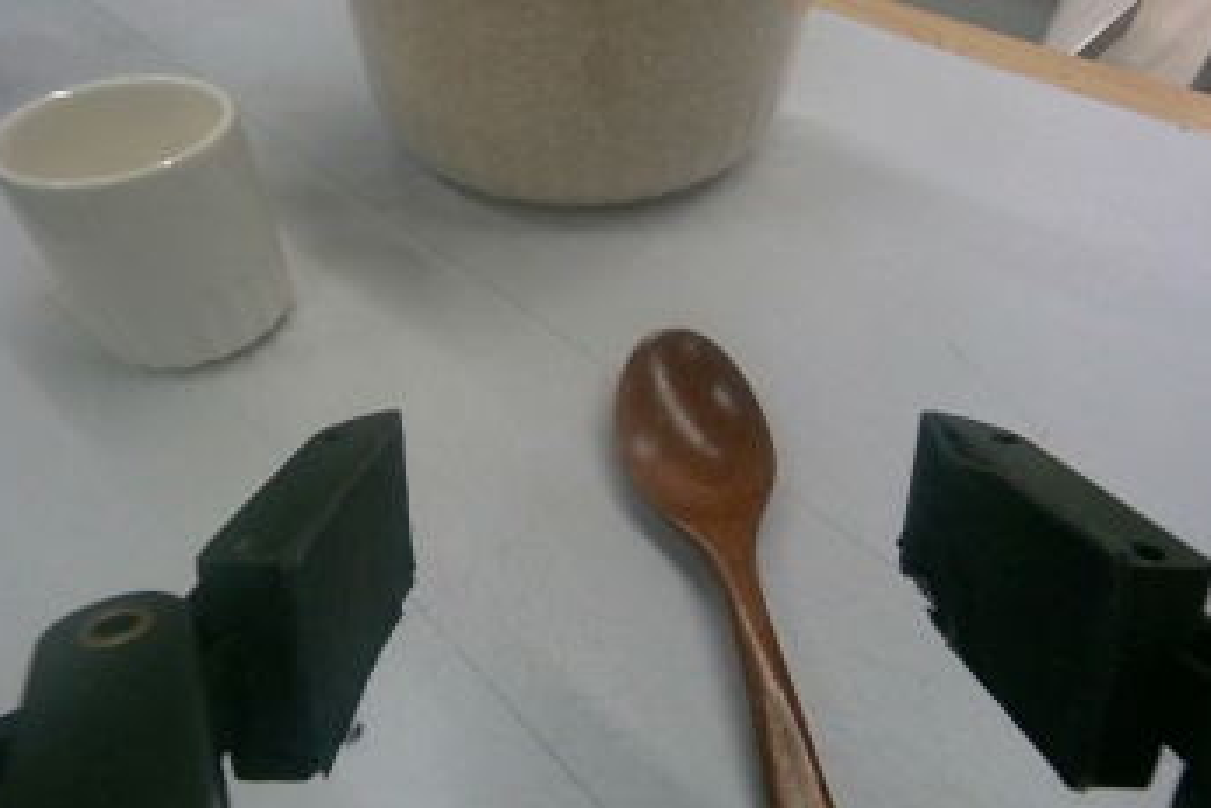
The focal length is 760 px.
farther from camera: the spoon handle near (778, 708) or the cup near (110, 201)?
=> The cup.
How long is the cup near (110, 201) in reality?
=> Approx. 86 millimetres.
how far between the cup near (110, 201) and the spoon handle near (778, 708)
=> Approx. 201 millimetres.
